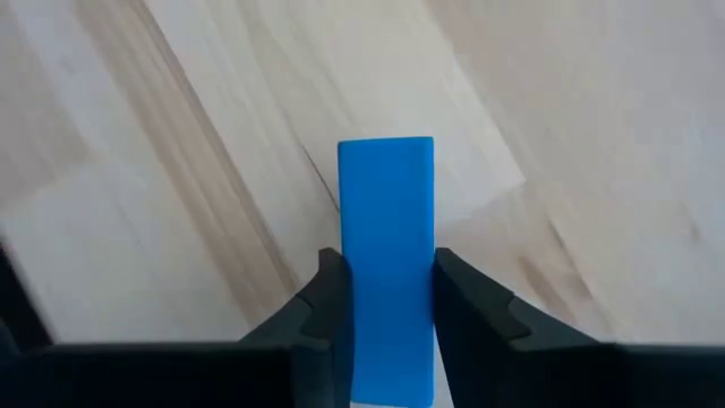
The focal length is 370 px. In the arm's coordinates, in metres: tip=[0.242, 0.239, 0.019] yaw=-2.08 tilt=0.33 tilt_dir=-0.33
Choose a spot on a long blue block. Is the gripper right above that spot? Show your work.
Long blue block: at (383, 164)
Where the gripper would land: (397, 265)
Error right in the image ≈ -0.004 m
Error up in the image ≈ 0.028 m
Image right, in the arm's axes = (cos(yaw), sin(yaw)) = (cos(-2.08), sin(-2.08)) = (-0.487, -0.873)
Image up, in the arm's axes = (-sin(yaw), cos(yaw)) = (0.873, -0.487)
Move = error right × image right + error up × image up = -0.004 × (-0.487, -0.873) + 0.028 × (0.873, -0.487) = (0.026, -0.010) m
Target = tip + move = (0.242, 0.239) + (0.026, -0.010) = (0.268, 0.229) m
Distance to move = √(0.026² + (-0.010)²) = 0.028 m
Lined up (within 0.02 m)? 0.028 ≥ 0.02, so no
